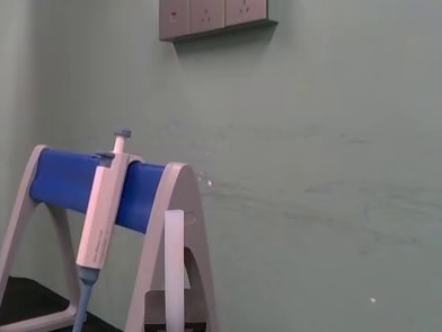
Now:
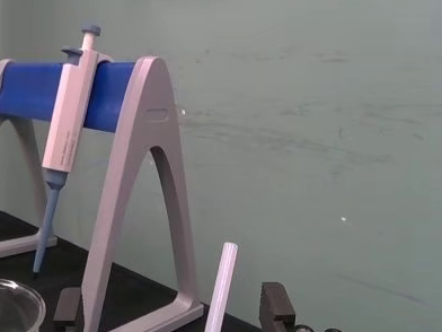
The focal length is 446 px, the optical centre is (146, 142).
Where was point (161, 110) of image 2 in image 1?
[189, 212]
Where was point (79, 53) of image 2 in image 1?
[111, 156]
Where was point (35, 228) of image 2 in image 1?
[66, 302]
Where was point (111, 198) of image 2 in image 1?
[141, 299]
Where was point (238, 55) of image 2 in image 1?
[262, 132]
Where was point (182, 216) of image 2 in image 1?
[209, 310]
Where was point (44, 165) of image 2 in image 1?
[78, 262]
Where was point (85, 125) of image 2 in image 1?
[116, 223]
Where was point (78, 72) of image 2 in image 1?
[110, 174]
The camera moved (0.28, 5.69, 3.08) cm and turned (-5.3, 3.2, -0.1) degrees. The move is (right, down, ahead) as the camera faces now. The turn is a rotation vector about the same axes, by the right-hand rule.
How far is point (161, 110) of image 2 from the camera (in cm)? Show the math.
Same point in image 1: (189, 212)
Lens distortion: small
Corrected for the turn = (189, 212) rotated by (5.3, -3.2, 0.1) degrees = (164, 170)
Shift in y = 170 − 110 = 60 px
Pixels from centre = 170 − 142 = 28 px
Depth = (focal length × move down − pixels from centre × move ahead) ÷ shift = (446 × 5.69 − 28 × 3.08) ÷ 60 = (2537.74 − 86.24) ÷ 60 = 2451.5 ÷ 60 = 40.9 cm
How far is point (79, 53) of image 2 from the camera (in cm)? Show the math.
Same point in image 1: (111, 156)
Lens distortion: small
Corrected for the turn = (111, 156) rotated by (5.3, -3.2, 0.1) degrees = (86, 115)
Shift in y = 115 − 53 = 62 px
Pixels from centre = 115 − 142 = -27 px
Depth = (focal length × move down − pixels from centre × move ahead) ÷ shift = (446 × 5.69 − (-27) × 3.08) ÷ 62 = (2537.74 − (-83.16)) ÷ 62 = 2620.9 ÷ 62 = 42.3 cm
